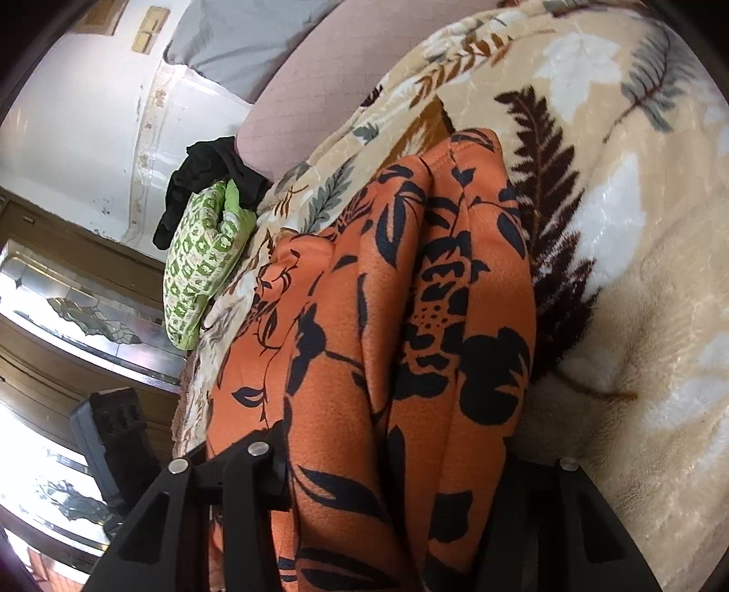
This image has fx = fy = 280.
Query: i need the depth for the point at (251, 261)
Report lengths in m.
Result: 0.547
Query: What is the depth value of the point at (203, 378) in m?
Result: 0.586
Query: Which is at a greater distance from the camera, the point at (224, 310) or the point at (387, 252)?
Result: point at (224, 310)
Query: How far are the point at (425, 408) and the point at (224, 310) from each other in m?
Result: 0.589
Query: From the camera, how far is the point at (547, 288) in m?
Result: 0.103
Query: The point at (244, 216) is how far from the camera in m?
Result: 0.543
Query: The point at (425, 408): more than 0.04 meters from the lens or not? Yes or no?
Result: Yes.
